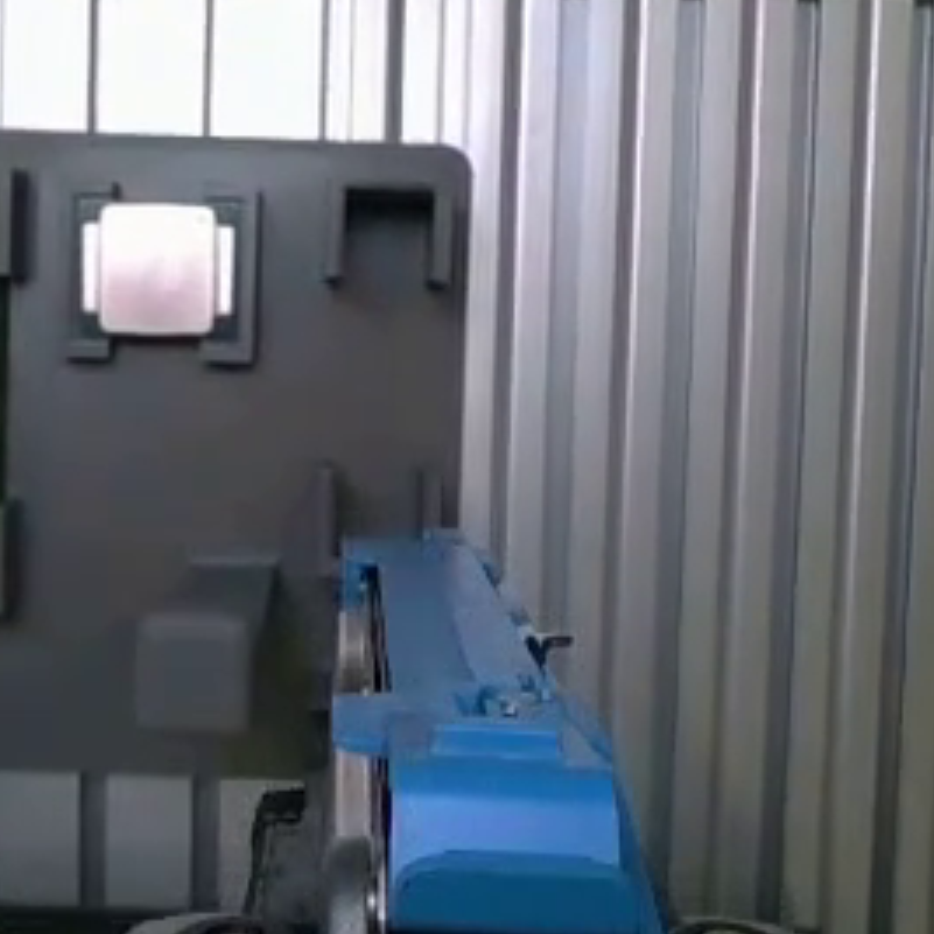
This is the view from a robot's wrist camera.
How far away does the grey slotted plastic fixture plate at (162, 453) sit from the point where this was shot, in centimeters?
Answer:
Roughly 46.1 centimeters
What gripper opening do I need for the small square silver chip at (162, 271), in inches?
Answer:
Roughly 1.7 inches
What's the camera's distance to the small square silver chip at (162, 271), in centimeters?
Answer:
Roughly 44.6 centimeters
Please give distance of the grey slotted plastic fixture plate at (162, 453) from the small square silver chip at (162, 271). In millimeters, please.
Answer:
Roughly 61 millimeters
